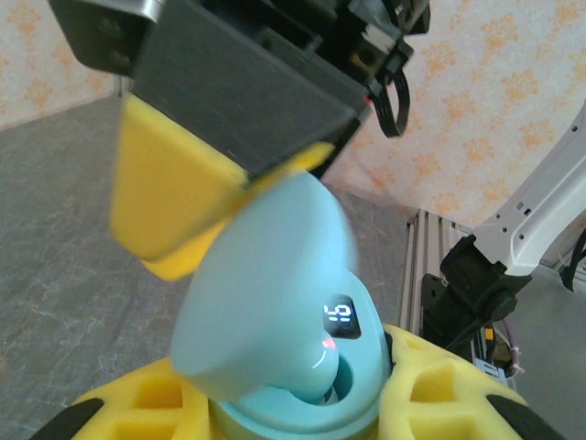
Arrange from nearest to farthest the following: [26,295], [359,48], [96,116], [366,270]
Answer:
[359,48], [26,295], [366,270], [96,116]

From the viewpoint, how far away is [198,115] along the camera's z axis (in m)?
0.084

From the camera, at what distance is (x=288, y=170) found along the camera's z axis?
0.095 metres

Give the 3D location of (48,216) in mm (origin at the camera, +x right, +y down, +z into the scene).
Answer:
(-322, -5, 479)

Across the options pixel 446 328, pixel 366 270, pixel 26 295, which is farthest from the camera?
pixel 366 270

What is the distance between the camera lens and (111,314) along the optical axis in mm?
394

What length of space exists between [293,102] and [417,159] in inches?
27.10

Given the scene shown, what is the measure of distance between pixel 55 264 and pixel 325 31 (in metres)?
0.445

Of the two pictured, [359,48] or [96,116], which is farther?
[96,116]

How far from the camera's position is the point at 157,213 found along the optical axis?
0.297 ft

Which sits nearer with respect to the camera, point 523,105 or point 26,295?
point 26,295

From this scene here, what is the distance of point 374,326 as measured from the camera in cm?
8.2

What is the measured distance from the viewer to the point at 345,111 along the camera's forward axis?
93 mm

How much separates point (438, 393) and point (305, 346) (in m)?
0.028

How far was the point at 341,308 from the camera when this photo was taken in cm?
8.7

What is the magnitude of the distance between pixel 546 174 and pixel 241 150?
15.43 inches

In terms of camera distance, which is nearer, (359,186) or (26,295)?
(26,295)

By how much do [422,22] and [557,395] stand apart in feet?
1.741

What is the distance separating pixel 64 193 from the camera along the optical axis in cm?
52.2

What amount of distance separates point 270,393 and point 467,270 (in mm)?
426

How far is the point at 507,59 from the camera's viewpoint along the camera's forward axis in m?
0.592

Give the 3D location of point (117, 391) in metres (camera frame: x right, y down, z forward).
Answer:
(-0.031, 0.031, 0.065)

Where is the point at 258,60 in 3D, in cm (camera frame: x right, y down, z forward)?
(-0.8, -4.1, 9.1)
